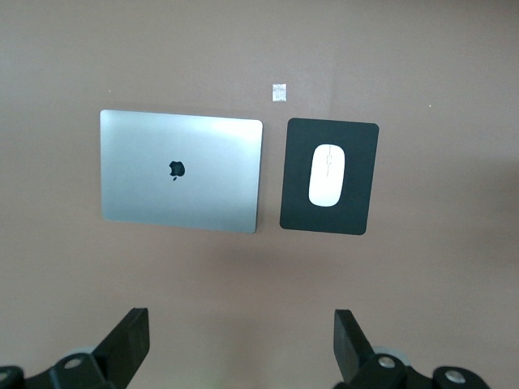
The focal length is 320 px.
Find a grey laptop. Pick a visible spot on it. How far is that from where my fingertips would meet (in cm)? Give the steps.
Where the fingertips would meet: pixel (242, 316), depth ≈ 16.4 cm
Grey laptop: pixel (182, 170), depth ≈ 58.8 cm
Forward = object depth − fingertip depth = 58.8 − 16.4 = 42.4 cm
Right of the fingertips ≈ -13.8 cm
Down from the fingertips ≈ -11.4 cm
Distance = √(forward² + right² + down²) = √(42.4² + (-13.8)² + (-11.4)²) = 46.0 cm
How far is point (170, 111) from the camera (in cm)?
57.9
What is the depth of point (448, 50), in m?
0.528
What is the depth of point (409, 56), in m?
0.534
